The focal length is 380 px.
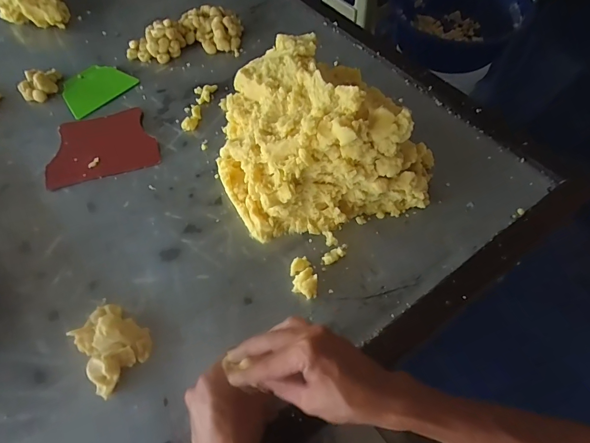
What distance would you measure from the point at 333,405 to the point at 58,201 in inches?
19.38

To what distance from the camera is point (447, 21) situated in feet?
4.34

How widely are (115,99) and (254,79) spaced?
309 millimetres

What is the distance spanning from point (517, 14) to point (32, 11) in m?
1.32

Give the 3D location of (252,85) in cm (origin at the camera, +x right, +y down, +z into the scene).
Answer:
(-5.7, -18.4, 50.9)

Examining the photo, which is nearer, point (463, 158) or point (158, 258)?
point (158, 258)

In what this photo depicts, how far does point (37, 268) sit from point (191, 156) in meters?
0.27

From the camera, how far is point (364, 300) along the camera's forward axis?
1.533 ft

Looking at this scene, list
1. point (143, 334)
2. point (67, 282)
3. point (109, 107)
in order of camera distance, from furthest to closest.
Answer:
point (109, 107)
point (67, 282)
point (143, 334)

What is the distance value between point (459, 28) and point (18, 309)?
56.12 inches

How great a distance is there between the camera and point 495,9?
1193 mm

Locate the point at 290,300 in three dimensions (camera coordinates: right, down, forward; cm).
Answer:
(-0.6, 9.9, 46.9)

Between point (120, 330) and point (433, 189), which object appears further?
point (433, 189)

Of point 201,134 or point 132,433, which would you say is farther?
point 201,134

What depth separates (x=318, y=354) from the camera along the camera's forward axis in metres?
0.32

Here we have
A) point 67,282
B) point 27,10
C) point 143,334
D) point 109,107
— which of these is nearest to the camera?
point 143,334

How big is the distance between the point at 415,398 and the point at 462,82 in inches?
50.44

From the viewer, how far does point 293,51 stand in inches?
19.73

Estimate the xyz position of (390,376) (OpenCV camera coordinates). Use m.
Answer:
(0.084, 0.136, 0.330)

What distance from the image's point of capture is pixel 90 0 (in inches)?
33.49

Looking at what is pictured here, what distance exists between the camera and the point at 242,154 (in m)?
0.48

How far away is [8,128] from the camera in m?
0.64

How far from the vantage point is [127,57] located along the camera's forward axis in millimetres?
725
